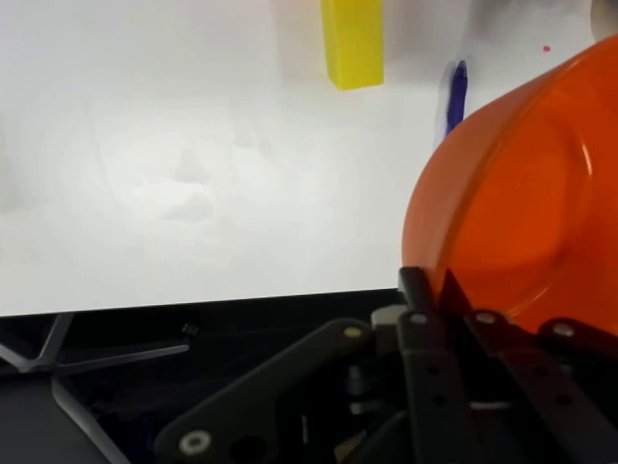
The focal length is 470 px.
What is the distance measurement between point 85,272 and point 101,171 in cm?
8.8

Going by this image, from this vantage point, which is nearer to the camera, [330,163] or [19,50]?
[19,50]

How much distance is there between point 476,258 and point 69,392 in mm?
831

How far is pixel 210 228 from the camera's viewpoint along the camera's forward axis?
36.7cm

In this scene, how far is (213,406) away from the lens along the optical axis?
95 mm

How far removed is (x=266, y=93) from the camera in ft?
1.030

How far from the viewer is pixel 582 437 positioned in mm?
73

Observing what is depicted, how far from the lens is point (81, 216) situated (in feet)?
1.117

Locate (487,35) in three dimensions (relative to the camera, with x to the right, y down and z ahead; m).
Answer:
(0.123, -0.136, 0.319)

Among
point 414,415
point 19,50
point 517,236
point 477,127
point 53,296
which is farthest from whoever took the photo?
point 53,296

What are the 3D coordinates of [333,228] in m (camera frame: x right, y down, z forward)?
(0.020, -0.003, 0.389)

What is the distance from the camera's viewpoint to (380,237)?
405 millimetres

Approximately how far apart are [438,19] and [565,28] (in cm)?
10.0

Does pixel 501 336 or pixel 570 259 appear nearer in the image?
pixel 501 336

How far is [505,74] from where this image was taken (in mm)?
339

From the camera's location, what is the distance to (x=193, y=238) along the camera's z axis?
369mm

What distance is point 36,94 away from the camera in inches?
11.42

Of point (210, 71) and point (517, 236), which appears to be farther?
point (210, 71)

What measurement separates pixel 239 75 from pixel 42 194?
0.153 metres

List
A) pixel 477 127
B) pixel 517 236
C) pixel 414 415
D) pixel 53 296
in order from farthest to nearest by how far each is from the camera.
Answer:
pixel 53 296 → pixel 517 236 → pixel 477 127 → pixel 414 415

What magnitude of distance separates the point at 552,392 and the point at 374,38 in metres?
0.236

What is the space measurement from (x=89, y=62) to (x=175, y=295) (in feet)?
0.618

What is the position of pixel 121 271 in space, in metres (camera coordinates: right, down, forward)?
(-0.143, 0.030, 0.374)
